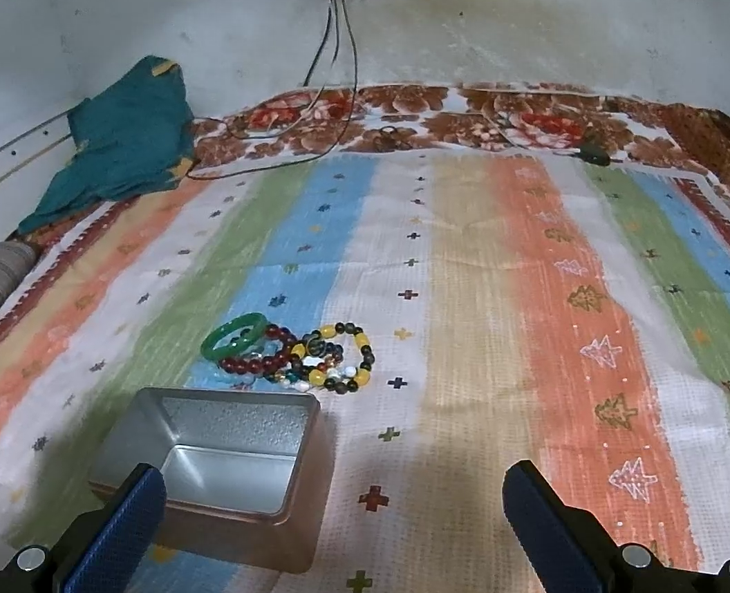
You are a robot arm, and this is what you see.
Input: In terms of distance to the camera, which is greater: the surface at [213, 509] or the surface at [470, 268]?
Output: surface at [470, 268]
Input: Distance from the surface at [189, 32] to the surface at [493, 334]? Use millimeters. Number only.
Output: 1187
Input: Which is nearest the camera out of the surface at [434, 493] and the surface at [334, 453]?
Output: surface at [434, 493]
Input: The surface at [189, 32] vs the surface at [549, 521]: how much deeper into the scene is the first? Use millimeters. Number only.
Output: 909
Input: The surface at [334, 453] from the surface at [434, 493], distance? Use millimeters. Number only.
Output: 80
